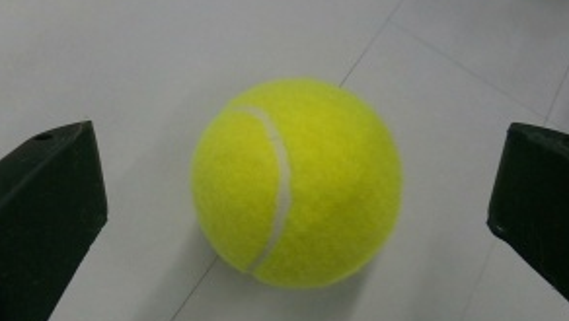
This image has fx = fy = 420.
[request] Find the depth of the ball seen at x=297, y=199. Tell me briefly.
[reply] 4.2 inches or so.
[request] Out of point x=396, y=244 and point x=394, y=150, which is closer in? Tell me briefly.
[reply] Closer: point x=394, y=150
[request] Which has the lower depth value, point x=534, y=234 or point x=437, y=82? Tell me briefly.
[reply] Going with point x=534, y=234.
